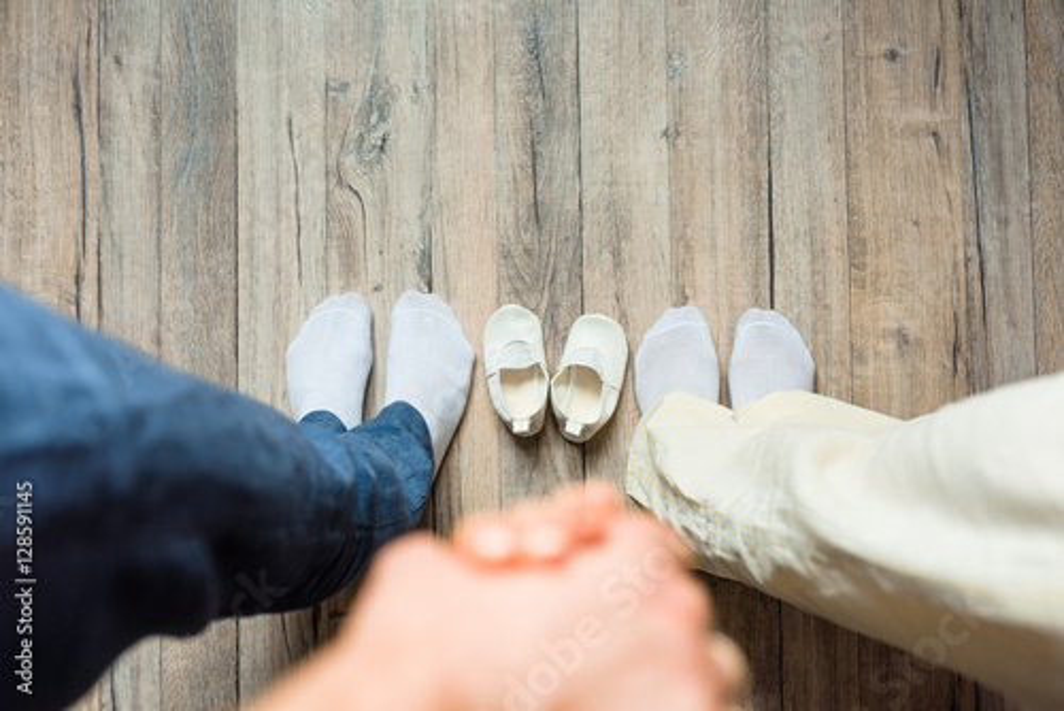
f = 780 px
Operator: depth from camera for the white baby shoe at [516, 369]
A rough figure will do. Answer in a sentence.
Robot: I'd estimate 0.82 m.
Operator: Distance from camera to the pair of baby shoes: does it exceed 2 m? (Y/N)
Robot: N.
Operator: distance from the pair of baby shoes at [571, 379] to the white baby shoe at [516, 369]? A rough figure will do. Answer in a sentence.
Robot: I'd say 0.06 m.
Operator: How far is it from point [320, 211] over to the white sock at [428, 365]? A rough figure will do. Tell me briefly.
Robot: Just about 0.20 m.
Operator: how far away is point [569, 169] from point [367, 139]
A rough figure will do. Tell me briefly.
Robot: Around 0.22 m.
